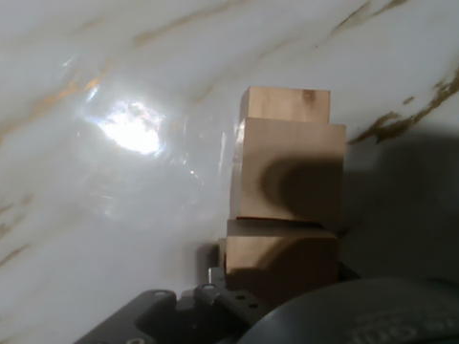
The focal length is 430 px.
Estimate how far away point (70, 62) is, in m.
0.30
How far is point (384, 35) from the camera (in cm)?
30.4
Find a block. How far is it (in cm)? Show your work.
Location: (283, 252)
Opposite edges: (226, 263), (338, 263)
Apparent size = 338 - 226 = 112 px
True size ≈ 4.5 cm
Distance from the camera = focal length × true size / apparent size = 430 × 4.5 / 112 = 17.3 cm
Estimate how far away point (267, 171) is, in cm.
20.6
